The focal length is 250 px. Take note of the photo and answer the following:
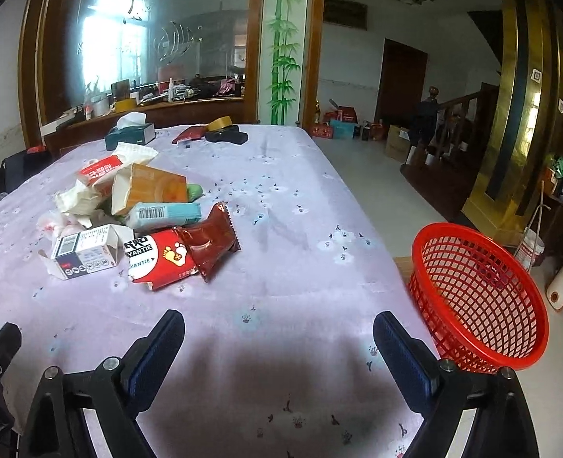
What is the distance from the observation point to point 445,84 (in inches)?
140.33

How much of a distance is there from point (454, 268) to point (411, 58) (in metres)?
5.170

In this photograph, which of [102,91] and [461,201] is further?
[461,201]

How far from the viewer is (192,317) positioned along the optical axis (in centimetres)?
17.5

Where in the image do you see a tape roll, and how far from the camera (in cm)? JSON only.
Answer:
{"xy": [220, 123], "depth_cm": 65.5}

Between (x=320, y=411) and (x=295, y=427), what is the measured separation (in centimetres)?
1.9

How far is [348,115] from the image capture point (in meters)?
3.921

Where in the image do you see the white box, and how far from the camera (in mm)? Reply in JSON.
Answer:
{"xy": [85, 251], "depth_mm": 187}

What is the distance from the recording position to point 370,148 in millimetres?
3660

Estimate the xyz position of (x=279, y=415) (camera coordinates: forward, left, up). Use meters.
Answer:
(0.113, 0.001, -0.109)

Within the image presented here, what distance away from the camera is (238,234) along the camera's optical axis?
0.269m

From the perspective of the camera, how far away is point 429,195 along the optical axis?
2.262 metres

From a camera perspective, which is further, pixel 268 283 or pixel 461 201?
pixel 461 201

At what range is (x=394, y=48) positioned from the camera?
3.328 meters

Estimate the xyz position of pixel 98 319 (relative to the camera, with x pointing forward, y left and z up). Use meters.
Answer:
(0.159, 0.161, -0.076)

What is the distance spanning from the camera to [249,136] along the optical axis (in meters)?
0.647

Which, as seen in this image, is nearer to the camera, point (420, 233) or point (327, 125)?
point (420, 233)

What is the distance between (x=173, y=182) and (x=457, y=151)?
3427 mm

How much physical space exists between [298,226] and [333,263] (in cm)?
7.4

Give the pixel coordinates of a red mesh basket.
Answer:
(478, 299)
